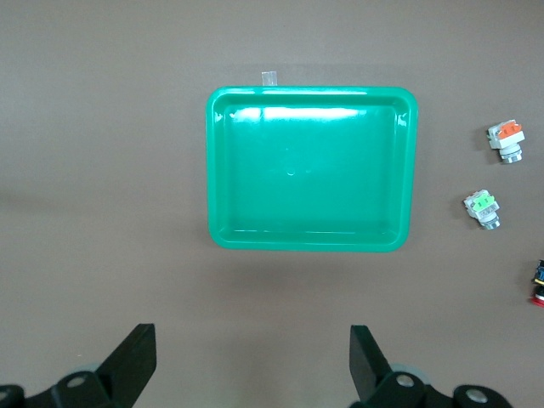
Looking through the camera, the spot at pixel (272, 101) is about 53.6 centimeters away.
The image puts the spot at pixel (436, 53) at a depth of 51.3 centimeters.
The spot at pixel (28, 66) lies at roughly 54.9 centimeters from the camera.
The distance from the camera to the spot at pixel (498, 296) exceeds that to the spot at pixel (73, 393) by 49.6 centimeters.
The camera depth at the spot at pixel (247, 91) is 51.7 centimeters.
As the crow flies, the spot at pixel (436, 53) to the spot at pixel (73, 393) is 60.1 centimeters.
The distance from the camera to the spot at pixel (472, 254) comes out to 57.9 centimeters.
